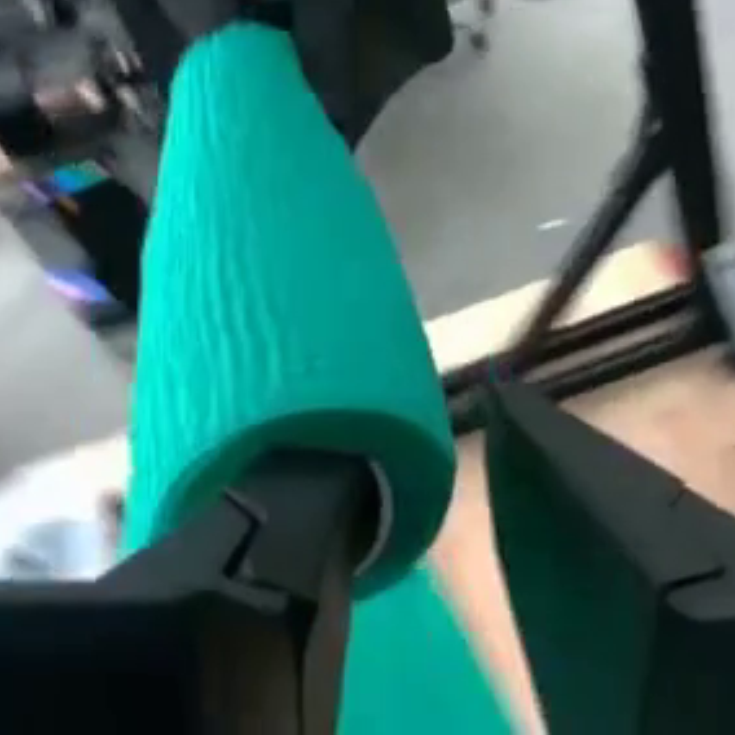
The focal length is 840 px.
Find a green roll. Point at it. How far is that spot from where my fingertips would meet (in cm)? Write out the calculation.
Where the fingertips would meet: at (427, 422), depth ≈ 11.0 cm
Green roll: at (283, 350), depth ≈ 9.8 cm
Ahead = object depth - fingertip depth = 9.8 - 11.0 = -1.2 cm
Right of the fingertips ≈ -1.8 cm
Down from the fingertips ≈ -1.0 cm
Straight-line distance = sqrt(ahead^2 + right^2 + down^2) = sqrt((-1.2)^2 + (-1.8)^2 + (-1.0)^2) = 2.4 cm
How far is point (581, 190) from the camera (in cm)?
233.1
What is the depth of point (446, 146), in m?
2.82
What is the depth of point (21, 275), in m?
3.00
